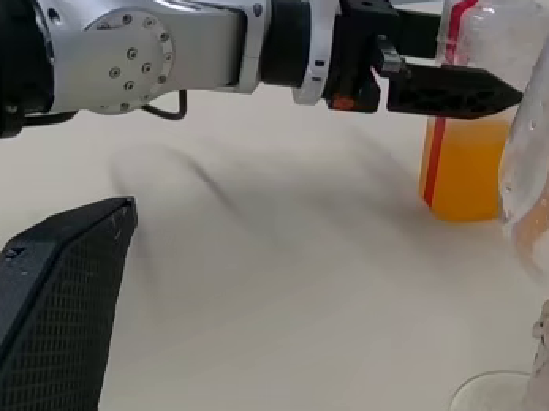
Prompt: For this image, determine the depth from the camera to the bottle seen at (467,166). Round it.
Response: 36 cm or so.

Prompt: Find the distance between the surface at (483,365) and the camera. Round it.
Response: Its depth is about 29 cm.

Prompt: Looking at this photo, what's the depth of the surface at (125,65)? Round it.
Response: Estimated at 30 cm.

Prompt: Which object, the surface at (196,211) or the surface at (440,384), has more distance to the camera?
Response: It would be the surface at (196,211).

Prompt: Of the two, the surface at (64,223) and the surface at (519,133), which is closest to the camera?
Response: I'd say the surface at (64,223).

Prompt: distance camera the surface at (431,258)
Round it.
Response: Somewhere near 35 cm.

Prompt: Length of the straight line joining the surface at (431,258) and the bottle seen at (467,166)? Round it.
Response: roughly 6 cm

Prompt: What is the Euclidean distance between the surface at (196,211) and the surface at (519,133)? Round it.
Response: Roughly 24 cm.

